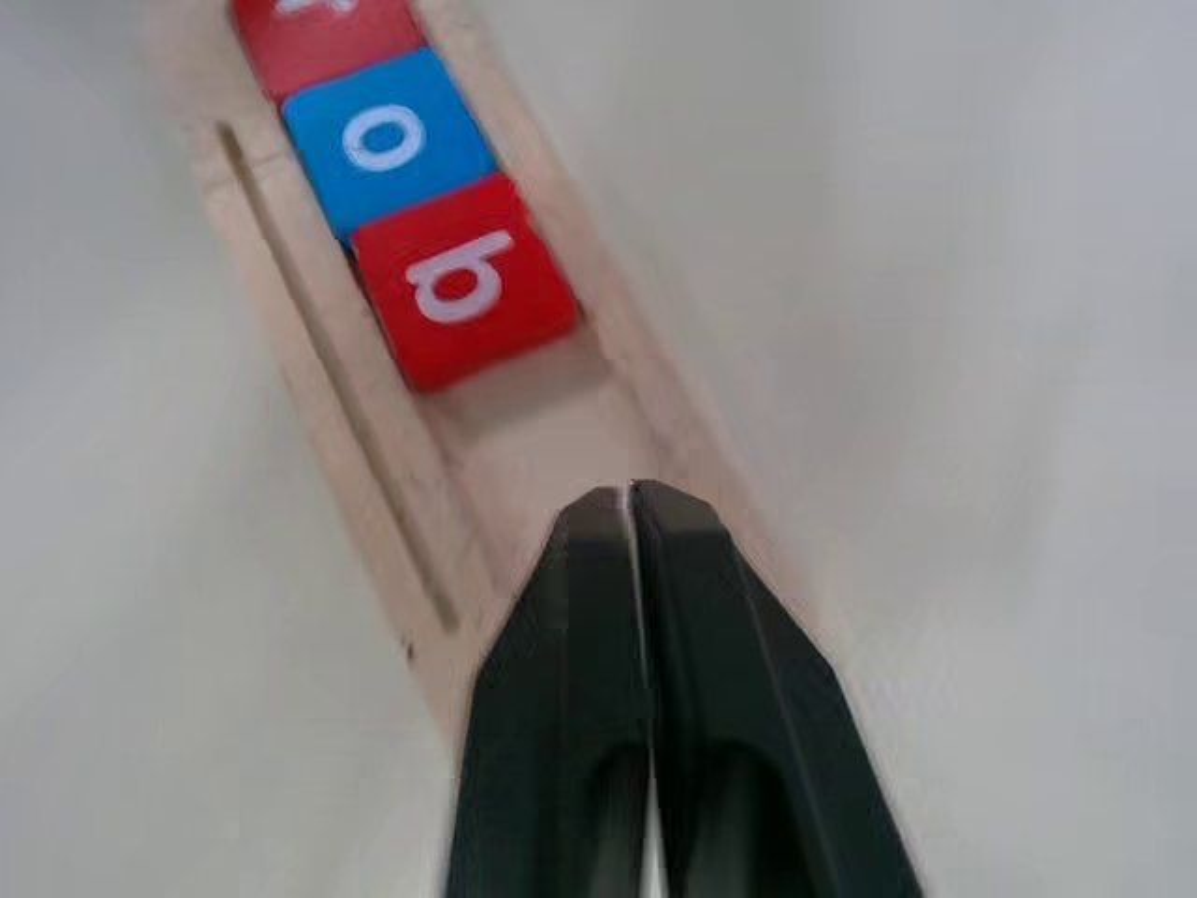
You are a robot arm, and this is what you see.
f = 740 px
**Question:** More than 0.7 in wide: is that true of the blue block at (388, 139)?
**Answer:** yes

